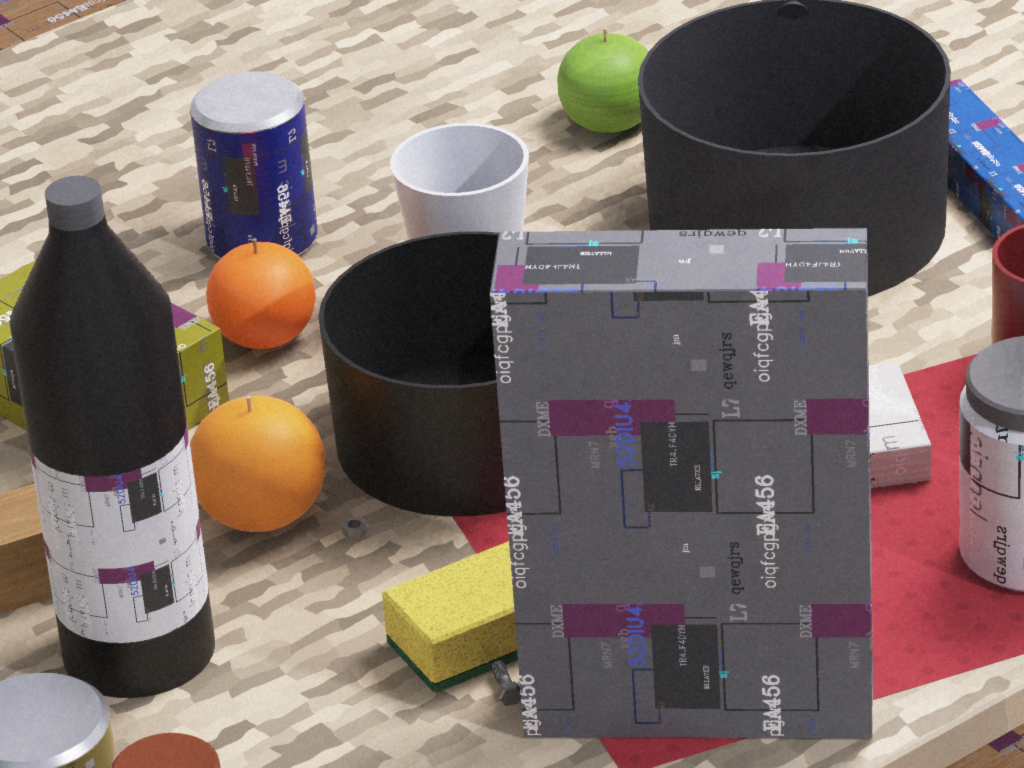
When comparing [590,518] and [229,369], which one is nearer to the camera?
[590,518]

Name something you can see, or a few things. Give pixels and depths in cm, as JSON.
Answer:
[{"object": "pot", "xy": [801, 106], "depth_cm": 271.6}, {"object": "bottle", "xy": [111, 456], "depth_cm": 219.9}]

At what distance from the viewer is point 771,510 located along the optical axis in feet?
7.019

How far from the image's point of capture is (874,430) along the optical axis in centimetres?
241.6

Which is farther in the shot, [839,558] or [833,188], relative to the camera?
[833,188]

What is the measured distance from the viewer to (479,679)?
2288 mm

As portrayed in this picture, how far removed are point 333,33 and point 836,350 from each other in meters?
0.911

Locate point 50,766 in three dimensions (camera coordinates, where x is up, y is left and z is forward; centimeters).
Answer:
(-20.7, 25.0, 219.8)

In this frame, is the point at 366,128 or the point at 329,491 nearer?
the point at 329,491

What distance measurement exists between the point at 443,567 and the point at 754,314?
1.067 feet

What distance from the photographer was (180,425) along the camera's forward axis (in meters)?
2.226

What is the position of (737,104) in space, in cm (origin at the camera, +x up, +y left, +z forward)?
(18.7, -15.1, 270.9)

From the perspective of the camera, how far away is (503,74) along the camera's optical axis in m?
2.845

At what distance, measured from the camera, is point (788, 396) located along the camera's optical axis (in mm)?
2097

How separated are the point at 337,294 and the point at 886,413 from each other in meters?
0.340

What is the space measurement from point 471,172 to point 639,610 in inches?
19.42

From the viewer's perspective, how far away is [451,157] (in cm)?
258.9

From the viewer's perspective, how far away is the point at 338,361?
239.7 centimetres
